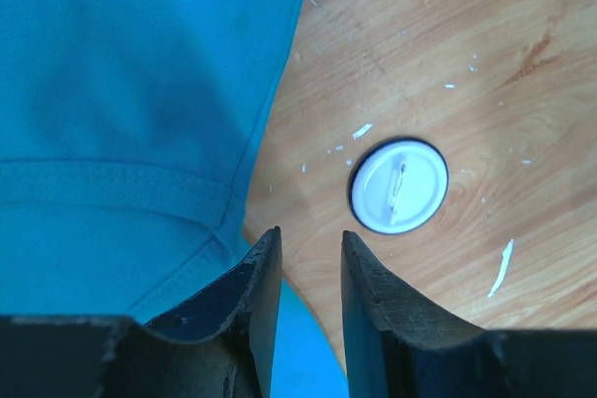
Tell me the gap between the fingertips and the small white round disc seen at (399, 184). About 0.048 meters.
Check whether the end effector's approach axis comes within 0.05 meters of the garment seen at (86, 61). No
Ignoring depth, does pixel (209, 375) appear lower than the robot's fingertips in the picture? Yes.
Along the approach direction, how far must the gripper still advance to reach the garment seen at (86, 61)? About 0.018 meters.
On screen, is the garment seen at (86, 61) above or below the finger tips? Above.
